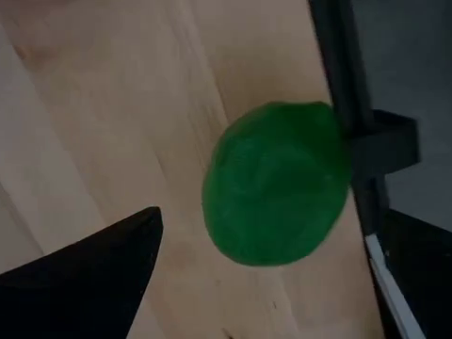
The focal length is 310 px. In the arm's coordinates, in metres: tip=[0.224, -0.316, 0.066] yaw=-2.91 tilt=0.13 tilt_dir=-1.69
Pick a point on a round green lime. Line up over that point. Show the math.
Round green lime: pixel (278, 175)
Going straight down, the gripper lands at: (270, 208)
Offset right in the image ~ 0.003 m
Offset up in the image ~ 0.015 m
Image right, in the arm's axes = (cos(yaw), sin(yaw)) = (cos(-2.91), sin(-2.91)) = (-0.973, -0.230)
Image up, in the arm's axes = (-sin(yaw), cos(yaw)) = (0.230, -0.973)
Move = offset right * image right + offset up * image up = 0.003 * (-0.973, -0.230) + 0.015 * (0.230, -0.973) = (0.001, -0.015) m
Goal = tip + move = (0.224, -0.316) + (0.001, -0.015) = (0.225, -0.331) m
Distance to move = sqrt(0.001**2 + (-0.015)**2) = 0.015 m
Already lined up (within 0.02 m)? 0.015 < 0.02, so yes
